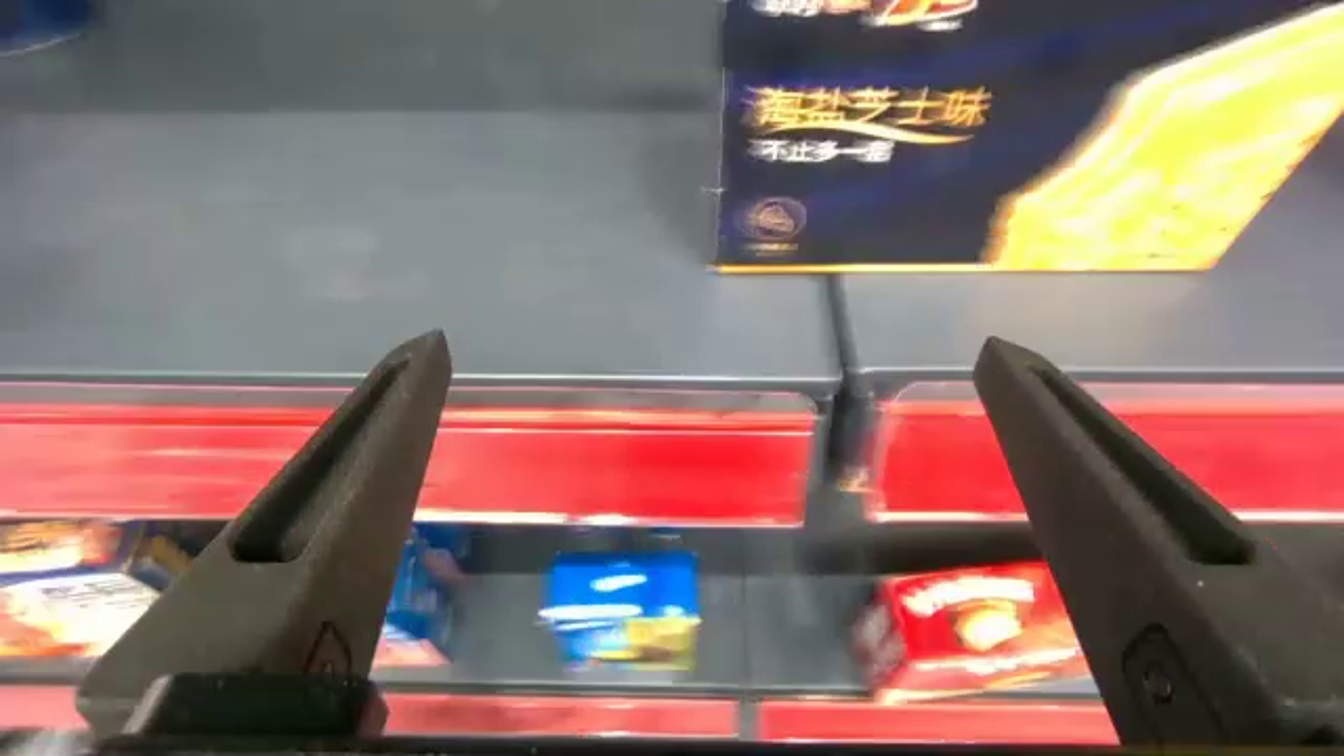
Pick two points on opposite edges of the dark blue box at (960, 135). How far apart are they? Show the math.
Actual span ~ 16.1 cm
Edges: (723, 135), (1321, 135)
Apparent span = 1321 - 723 = 598 px
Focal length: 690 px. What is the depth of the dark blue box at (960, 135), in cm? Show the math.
Distance = focal length * actual span / apparent span = 690 * 16.1 / 598 = 18.6 cm
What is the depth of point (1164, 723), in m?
0.076
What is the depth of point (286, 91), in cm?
30.2
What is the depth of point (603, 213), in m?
0.251
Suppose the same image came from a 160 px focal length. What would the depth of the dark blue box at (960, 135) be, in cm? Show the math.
Distance = focal length * actual span / apparent span = 160 * 16.1 / 598 = 4.3 cm
